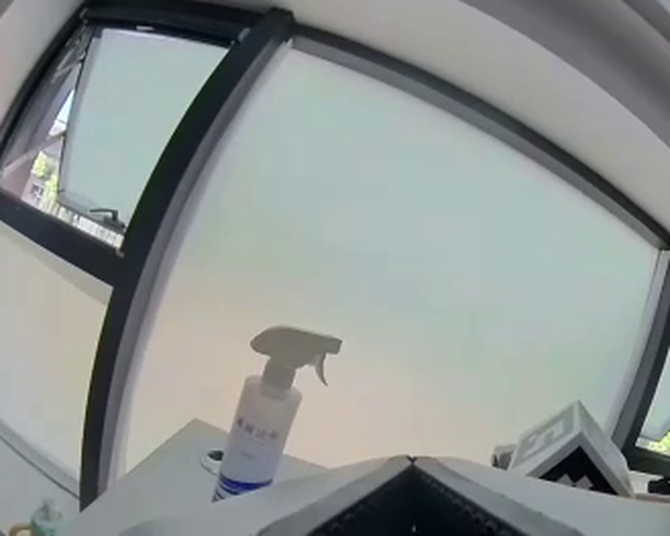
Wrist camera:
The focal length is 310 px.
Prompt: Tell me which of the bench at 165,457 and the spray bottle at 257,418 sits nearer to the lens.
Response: The spray bottle

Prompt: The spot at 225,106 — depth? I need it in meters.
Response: Approximately 0.833m

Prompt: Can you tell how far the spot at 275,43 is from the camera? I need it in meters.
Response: Approximately 0.875m

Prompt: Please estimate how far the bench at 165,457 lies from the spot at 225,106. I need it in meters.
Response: Approximately 0.834m

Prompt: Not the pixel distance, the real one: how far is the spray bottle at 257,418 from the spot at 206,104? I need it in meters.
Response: Approximately 0.856m

